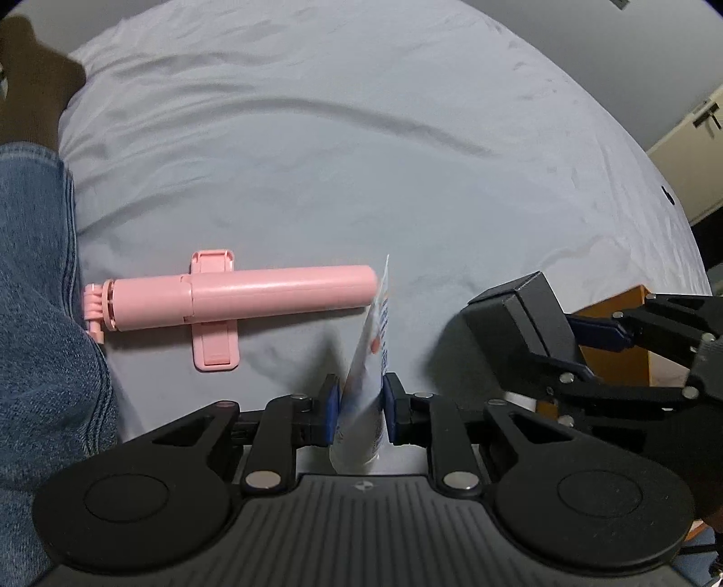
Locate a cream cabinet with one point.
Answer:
(692, 154)

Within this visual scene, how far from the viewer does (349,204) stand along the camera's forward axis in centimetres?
25.9

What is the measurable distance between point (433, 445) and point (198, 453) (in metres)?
0.055

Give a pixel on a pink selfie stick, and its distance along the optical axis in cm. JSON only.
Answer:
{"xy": [235, 298], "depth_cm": 18.1}

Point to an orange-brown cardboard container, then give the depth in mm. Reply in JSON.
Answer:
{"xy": [630, 365], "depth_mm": 180}

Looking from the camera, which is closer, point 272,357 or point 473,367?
point 272,357

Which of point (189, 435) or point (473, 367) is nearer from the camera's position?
point (189, 435)

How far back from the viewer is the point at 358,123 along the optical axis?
29.8 cm

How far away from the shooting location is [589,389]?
123 mm

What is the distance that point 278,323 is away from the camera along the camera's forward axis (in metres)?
0.207

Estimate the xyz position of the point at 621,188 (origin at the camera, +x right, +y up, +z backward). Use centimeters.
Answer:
(55.1, 24.1, -53.7)

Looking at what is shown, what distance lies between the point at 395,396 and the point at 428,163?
0.262m

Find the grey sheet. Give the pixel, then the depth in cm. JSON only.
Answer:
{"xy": [362, 158], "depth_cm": 28.1}

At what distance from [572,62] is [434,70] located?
5.303 ft

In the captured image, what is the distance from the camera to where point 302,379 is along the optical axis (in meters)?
0.200

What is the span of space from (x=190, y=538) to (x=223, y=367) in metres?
0.155

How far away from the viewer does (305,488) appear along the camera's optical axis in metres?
0.058

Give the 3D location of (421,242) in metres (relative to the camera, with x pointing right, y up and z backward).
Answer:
(0.047, 0.047, -0.268)

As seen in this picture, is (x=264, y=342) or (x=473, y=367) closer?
(x=264, y=342)

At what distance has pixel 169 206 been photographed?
0.210 metres

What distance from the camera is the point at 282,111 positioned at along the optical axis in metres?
0.274
